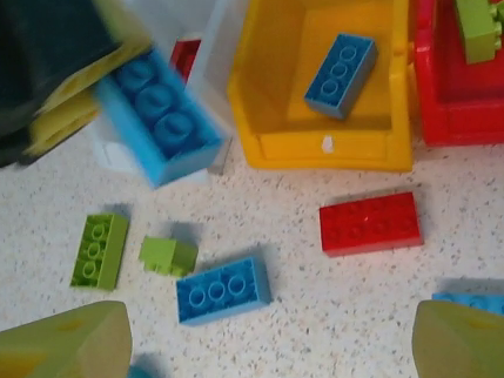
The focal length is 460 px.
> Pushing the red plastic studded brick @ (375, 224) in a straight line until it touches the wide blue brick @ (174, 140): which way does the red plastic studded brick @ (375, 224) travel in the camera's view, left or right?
left
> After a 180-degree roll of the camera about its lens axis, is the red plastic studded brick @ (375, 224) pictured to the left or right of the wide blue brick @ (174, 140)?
left
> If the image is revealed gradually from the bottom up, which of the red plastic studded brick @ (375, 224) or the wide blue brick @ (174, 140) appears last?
the wide blue brick
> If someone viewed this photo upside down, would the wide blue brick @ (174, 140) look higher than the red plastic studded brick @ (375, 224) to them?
no
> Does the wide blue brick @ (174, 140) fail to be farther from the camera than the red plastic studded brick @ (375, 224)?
yes
